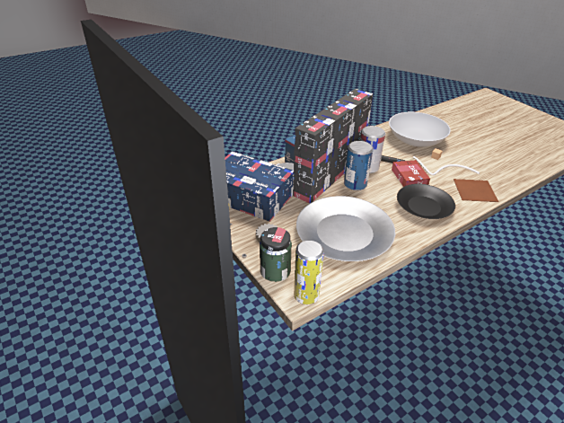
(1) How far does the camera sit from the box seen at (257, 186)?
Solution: Its depth is about 108.2 cm.
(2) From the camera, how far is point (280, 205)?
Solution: That's 112.8 cm.
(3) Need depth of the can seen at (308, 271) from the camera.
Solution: Depth: 83.5 cm.
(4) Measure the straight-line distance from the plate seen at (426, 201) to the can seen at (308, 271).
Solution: Approximately 48.9 cm.
